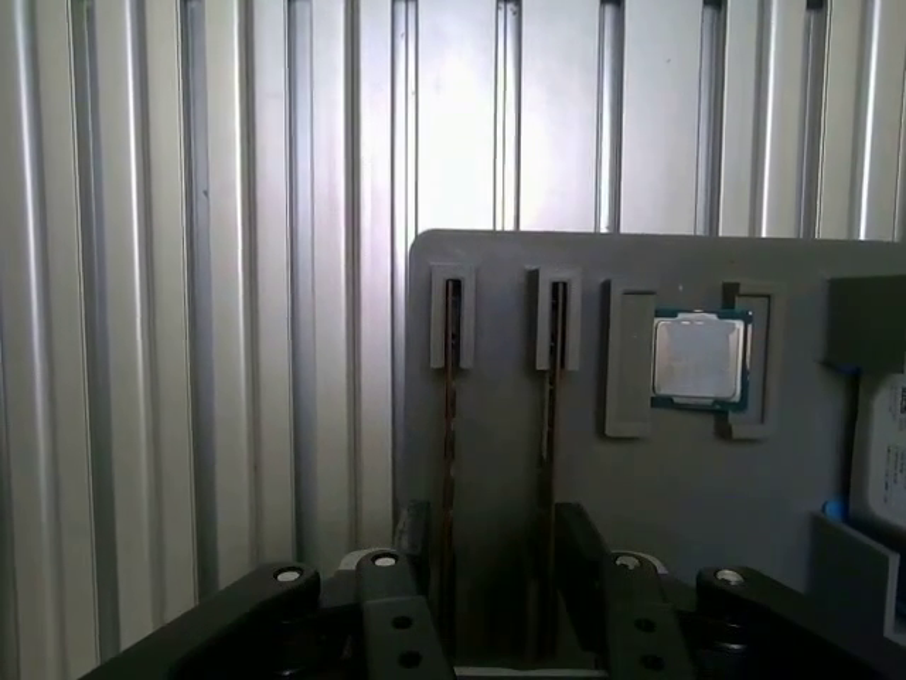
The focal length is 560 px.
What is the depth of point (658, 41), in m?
0.211
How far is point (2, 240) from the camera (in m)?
0.212
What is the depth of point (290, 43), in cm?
21.0
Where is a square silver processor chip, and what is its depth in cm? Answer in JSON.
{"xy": [700, 346], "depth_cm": 20.3}
